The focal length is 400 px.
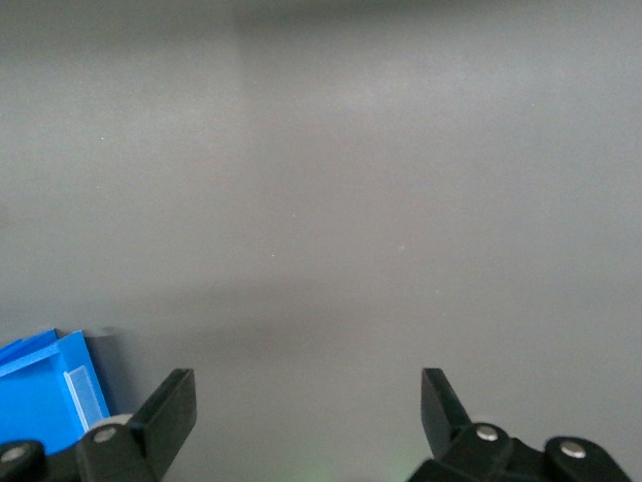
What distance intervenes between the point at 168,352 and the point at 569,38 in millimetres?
732

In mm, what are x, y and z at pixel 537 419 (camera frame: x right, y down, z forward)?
(352, 290, 636)

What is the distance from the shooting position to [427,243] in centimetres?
58.3

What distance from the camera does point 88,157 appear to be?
0.574m

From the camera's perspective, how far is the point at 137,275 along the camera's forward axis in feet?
1.995

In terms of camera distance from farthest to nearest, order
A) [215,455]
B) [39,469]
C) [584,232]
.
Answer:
[215,455] > [584,232] > [39,469]

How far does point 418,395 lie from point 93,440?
604 millimetres

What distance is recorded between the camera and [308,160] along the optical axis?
0.565m

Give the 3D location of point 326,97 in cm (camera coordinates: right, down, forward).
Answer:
(0.7, -19.6, 54.7)

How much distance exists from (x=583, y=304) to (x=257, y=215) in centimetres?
51.0

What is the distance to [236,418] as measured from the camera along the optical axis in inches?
25.71

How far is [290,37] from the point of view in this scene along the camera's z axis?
1.748 feet

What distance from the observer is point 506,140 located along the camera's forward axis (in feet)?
1.804

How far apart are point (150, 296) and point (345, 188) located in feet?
1.117

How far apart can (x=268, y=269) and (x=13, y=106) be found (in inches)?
16.73

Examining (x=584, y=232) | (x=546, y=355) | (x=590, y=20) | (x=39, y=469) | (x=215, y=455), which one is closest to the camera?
(x=39, y=469)

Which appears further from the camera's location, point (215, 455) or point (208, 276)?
point (215, 455)

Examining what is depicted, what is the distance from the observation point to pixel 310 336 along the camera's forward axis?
0.619m

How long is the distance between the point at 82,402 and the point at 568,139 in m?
0.798

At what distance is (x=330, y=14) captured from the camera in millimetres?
525

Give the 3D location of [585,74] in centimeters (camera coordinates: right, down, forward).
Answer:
(35.7, -22.4, 52.9)

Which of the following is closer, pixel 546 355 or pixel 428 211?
pixel 428 211
